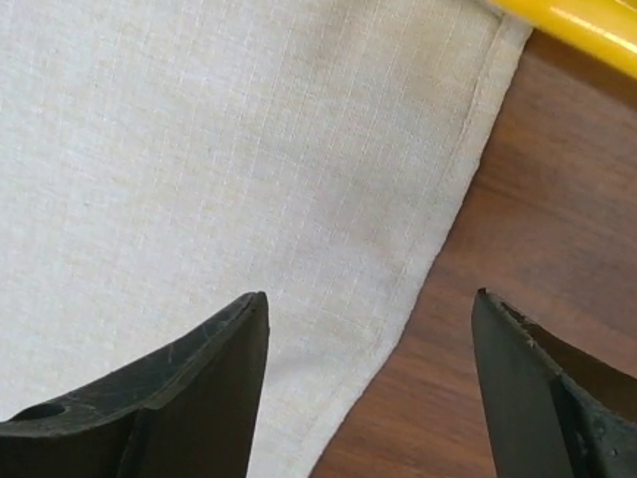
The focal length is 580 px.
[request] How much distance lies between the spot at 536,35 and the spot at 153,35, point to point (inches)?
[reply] ~5.2 inches
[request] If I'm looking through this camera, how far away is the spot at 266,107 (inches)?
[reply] ~8.2 inches
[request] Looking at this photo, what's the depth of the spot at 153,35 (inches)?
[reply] ~8.3 inches
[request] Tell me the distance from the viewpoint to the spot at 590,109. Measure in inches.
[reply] ~7.2 inches
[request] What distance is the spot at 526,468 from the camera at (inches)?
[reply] ~3.8 inches
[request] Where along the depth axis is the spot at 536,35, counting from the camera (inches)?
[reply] ~7.1 inches
